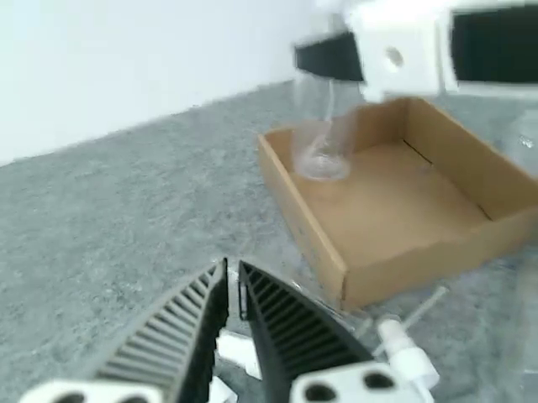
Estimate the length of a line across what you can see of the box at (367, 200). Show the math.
Real size ~ 17.3 cm
Opposite edges: (289, 228), (500, 155)
Size in pixels = sqrt((500 - 289)**2 + (228 - 155)**2) = 223 px
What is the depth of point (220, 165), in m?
0.389
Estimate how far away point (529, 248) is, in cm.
27.9
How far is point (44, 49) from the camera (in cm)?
39.7
